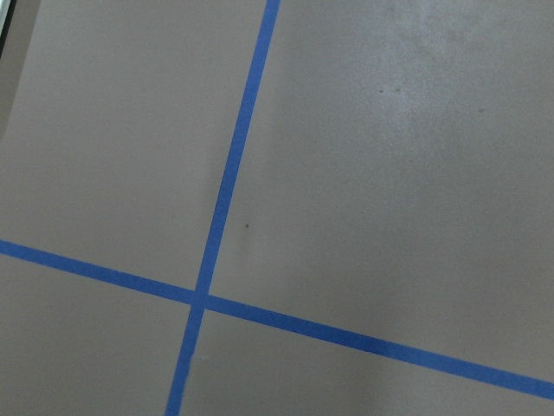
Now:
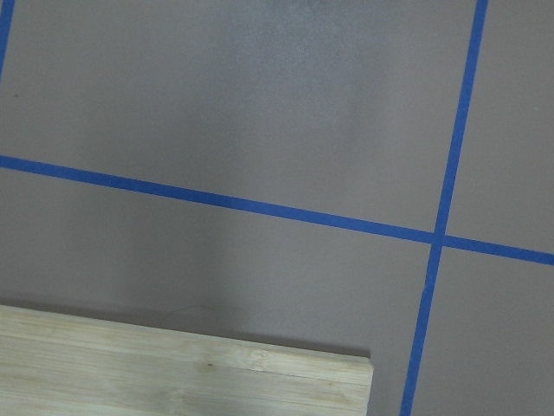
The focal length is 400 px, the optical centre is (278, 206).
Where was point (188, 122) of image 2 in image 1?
[464, 268]
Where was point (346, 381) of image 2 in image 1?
out of view
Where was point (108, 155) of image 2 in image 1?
[356, 306]
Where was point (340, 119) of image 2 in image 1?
out of view
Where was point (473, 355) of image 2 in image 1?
out of view
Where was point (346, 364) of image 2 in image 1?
out of view
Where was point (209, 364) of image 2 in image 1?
out of view
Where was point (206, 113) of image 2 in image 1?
[490, 256]
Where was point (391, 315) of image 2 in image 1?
out of view
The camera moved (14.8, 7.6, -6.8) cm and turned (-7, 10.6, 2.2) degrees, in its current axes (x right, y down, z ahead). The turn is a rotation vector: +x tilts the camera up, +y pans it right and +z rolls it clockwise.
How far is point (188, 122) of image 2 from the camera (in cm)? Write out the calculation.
In image 1: (464, 268)
Lens distortion: small
Corrected for the turn = (464, 268) rotated by (7, -10.6, -2.2) degrees = (380, 211)
Parallax in x = 380 - 188 = 192 px
Pixels from centre = 380 - 278 = 102 px
Depth = (focal length × move right - pixels from centre × move ahead) / parallax = (400 × 14.8 - 102 × (-6.8)) / 192 = (5920 - (-693.6)) / 192 = 6613.6 / 192 = 34.4 cm
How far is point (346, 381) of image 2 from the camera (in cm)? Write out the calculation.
In image 1: out of view, so can't triangulate
Depth ≈ 34.1 cm
